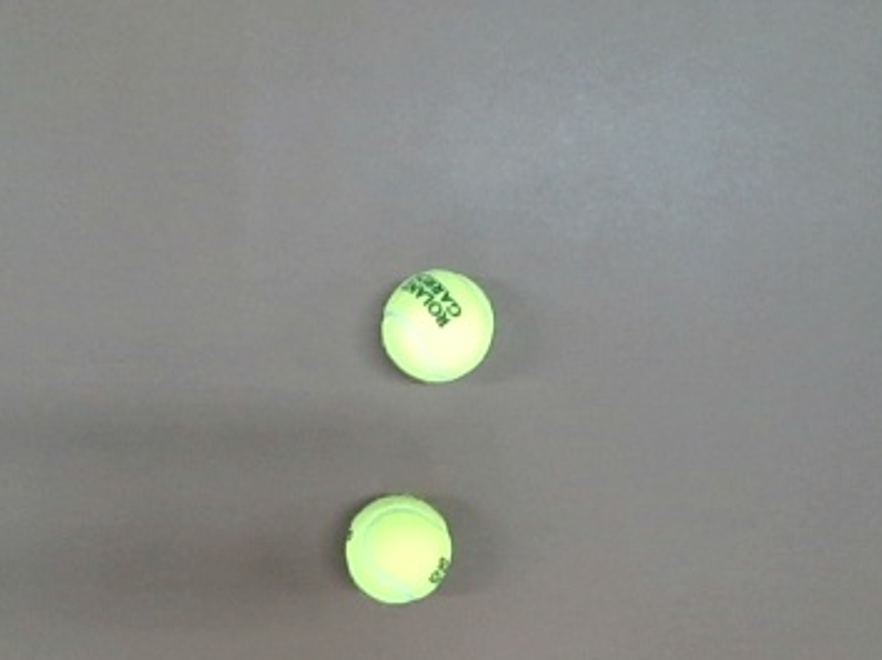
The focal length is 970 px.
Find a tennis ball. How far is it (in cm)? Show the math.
Pixel: (397, 546)
Edge pixels: (398, 496), (398, 603)
Size in the image = 603 - 496 = 107 px
True size ≈ 6.6 cm
Depth = focal length × true size / size in the image = 970 × 6.6 / 107 = 59.8 cm
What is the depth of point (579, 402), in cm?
62.6
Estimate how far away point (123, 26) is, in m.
0.588
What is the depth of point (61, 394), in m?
0.635
